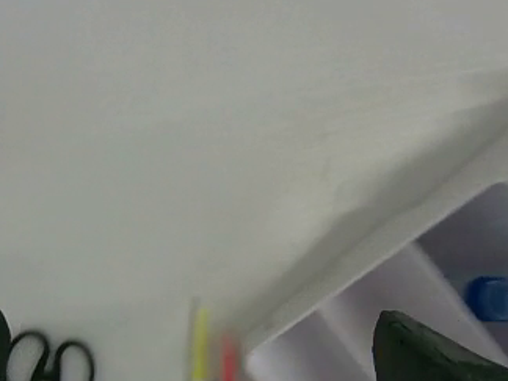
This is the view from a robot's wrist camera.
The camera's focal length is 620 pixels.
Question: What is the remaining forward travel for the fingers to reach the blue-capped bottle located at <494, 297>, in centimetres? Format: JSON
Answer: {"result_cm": 8.3}

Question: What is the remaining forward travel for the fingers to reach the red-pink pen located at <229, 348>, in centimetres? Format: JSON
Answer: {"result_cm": 12.0}

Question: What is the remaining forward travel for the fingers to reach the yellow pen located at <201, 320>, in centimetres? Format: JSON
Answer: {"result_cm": 13.4}

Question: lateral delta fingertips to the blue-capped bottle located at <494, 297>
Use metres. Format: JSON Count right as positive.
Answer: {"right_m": 0.139}

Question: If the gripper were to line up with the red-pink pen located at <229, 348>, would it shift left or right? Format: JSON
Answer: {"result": "right"}

